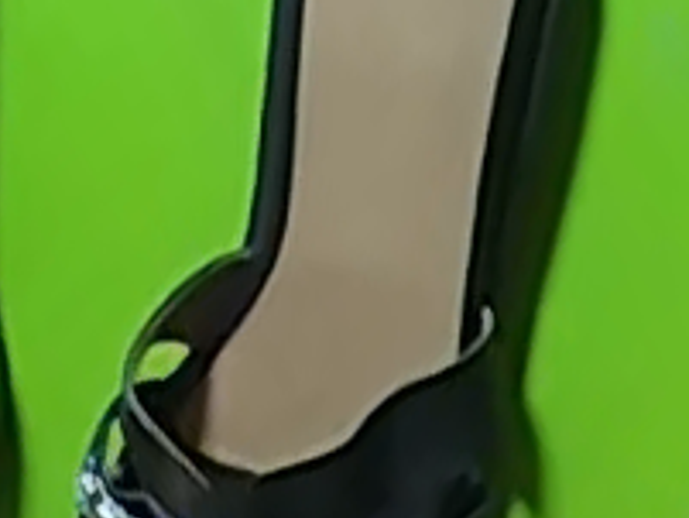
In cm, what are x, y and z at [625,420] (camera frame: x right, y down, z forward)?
(6.4, 3.7, 45.4)

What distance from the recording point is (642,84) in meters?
0.440

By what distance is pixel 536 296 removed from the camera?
0.449 m

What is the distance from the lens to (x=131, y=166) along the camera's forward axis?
1.626 ft

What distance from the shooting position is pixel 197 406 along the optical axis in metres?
0.462

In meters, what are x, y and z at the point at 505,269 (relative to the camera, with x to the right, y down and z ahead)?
(0.036, 0.002, 0.442)

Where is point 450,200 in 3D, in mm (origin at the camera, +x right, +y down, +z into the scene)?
(23, -13, 428)

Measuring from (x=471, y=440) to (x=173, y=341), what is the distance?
0.074m

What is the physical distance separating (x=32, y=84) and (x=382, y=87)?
0.312 feet

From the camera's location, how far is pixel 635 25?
43.6cm

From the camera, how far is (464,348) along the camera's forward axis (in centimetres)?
43.3

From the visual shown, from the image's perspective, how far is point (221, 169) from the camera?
1.684ft

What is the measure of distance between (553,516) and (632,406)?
32mm

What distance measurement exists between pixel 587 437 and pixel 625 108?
3.01 inches

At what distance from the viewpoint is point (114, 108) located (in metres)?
0.482

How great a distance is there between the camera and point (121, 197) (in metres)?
0.499
